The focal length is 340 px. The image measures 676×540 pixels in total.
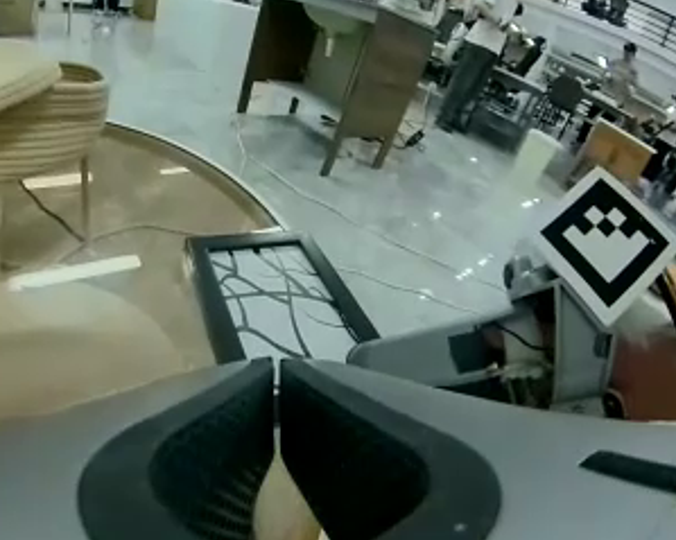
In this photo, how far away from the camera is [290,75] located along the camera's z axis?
5.933 feet

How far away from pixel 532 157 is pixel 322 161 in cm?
218.2

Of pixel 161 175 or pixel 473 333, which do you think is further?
pixel 161 175

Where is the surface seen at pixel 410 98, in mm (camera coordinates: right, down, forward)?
(378, -822, 1536)

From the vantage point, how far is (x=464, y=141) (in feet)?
10.137

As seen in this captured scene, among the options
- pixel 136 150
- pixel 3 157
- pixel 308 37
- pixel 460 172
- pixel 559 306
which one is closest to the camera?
pixel 559 306

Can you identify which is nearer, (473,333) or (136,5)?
(473,333)

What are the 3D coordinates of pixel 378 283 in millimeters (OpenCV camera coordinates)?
(127, 43, 1089)

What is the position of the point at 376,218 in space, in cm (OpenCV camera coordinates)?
(16.0, -20.9, 139.5)

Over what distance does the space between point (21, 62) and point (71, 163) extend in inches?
4.48

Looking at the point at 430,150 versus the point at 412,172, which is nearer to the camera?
the point at 412,172

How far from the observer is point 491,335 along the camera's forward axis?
8.00 inches

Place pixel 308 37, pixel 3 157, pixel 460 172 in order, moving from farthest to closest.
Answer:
pixel 460 172 > pixel 308 37 > pixel 3 157

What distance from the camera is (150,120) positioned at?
1343 millimetres

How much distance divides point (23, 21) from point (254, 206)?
356.7 centimetres

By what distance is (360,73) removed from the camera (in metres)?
1.208

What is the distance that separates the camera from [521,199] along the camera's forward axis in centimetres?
232.0

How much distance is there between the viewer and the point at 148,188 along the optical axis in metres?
0.372

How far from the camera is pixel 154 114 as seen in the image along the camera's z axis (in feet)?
4.650

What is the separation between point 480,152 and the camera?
2.965m

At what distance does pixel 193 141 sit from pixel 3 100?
4.294 ft

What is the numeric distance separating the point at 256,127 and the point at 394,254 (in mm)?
1043

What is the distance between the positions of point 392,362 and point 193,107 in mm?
1896
